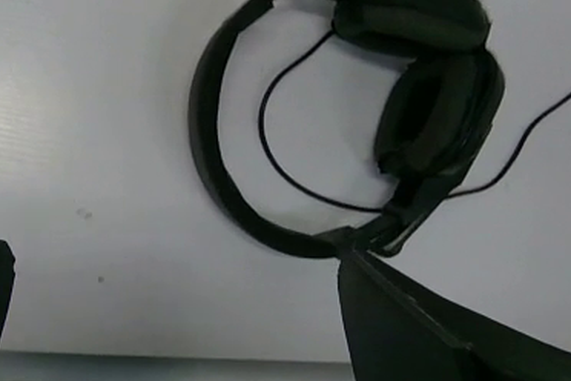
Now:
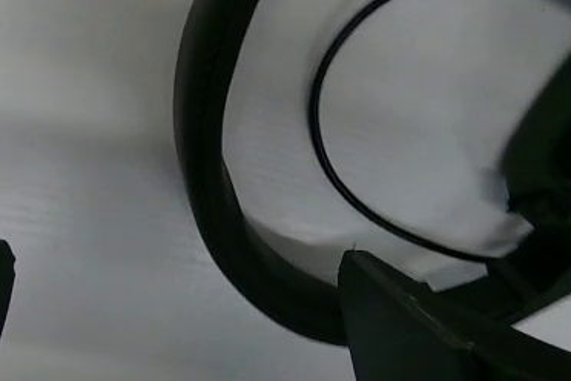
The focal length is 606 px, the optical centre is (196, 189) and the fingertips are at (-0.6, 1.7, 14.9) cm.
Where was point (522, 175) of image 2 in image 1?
[381, 150]
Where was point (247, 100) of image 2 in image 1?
[228, 134]
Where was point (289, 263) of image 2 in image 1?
[274, 224]
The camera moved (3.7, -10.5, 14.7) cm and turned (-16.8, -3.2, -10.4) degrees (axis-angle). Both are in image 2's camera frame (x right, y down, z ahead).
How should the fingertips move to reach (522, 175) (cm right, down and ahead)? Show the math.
Same point in image 1: (381, 150)
Lens distortion: small
With the camera's turn undone = (381, 150) rotated by (16.8, 3.2, 10.4) degrees = (452, 2)
Shift in y = 2 - 175 = -173 px
Pixels from centre = 2 - 189 = -187 px
Depth = (focal length · move down - pixels from centre · move ahead) / shift = (606 · (-10.5) - (-187) · 14.7) / (-173) = (-6363 - (-2748.9)) / (-173) = -3614.1 / (-173) = 20.9 cm
Right of the camera ≈ 11.4 cm
Down from the camera ≈ -0.5 cm
From the fingertips = (right, down, depth) - fingertips = (11.4, -0.5, 20.9) - (-0.6, 1.7, 14.9) = (12.0, -2.2, 6.0) cm
Between the fingers? no
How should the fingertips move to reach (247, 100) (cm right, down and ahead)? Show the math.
Same point in image 1: (228, 134)
Lens distortion: small
With the camera's turn undone = (228, 134) rotated by (16.8, 3.2, 10.4) degrees = (293, -45)
Shift in y = -45 - 100 = -145 px
Pixels from centre = -45 - 189 = -234 px
Depth = (focal length · move down - pixels from centre · move ahead) / shift = (606 · (-10.5) - (-234) · 14.7) / (-145) = (-6363 - (-3439.8)) / (-145) = -2923.2 / (-145) = 20.2 cm
Right of the camera = (x - centre x) · depth / focal length = (247 - 196) · 20.2 / 606 = 1.7 cm
Down from the camera = (y - centre y) · depth / focal length = (100 - 189) · 20.2 / 606 = -3.0 cm
From the fingertips = (right, down, depth) - fingertips = (1.7, -3.0, 20.2) - (-0.6, 1.7, 14.9) = (2.3, -4.7, 5.3) cm
Between the fingers? no
